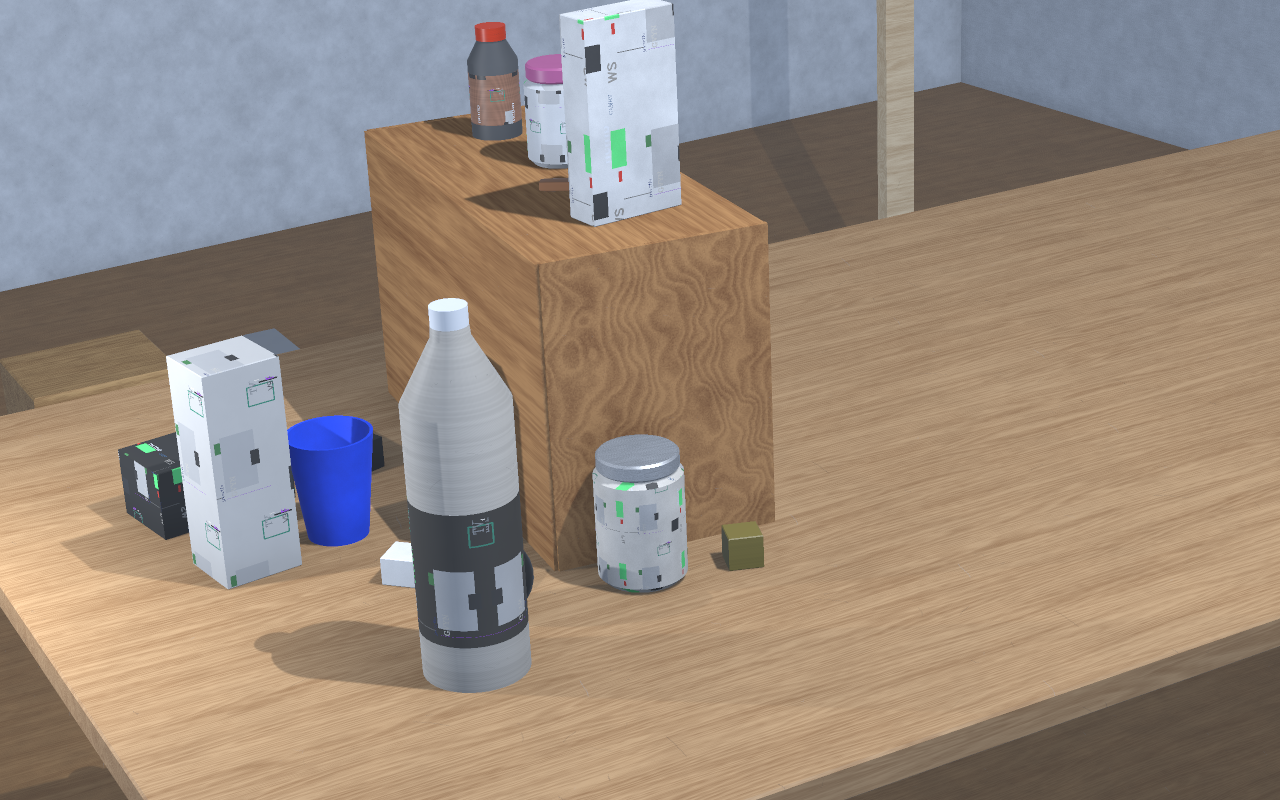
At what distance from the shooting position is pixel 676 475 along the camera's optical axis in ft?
6.382

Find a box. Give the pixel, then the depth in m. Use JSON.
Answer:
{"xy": [620, 110], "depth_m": 1.972}

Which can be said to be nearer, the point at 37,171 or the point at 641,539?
the point at 641,539

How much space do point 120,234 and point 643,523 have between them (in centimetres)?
383.1

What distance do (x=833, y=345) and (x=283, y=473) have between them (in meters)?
0.720

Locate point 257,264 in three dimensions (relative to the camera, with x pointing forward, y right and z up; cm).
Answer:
(550.8, -91.6, 32.4)

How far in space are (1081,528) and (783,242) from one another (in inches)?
33.99

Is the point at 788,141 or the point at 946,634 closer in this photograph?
the point at 946,634

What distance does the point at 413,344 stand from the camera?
2298mm

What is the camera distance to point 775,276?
8.885 feet

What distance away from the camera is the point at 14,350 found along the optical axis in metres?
5.034

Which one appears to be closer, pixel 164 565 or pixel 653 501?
pixel 653 501

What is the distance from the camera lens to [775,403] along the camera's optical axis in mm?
2347

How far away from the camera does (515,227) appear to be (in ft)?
6.570

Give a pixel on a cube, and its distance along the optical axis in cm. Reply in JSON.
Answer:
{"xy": [742, 546], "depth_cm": 199.2}

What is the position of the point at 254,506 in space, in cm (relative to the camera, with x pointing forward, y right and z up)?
(200.1, -33.5, -9.3)

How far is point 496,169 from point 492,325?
0.196 m

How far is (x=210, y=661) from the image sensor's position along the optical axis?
6.199ft

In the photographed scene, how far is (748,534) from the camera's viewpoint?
6.543ft
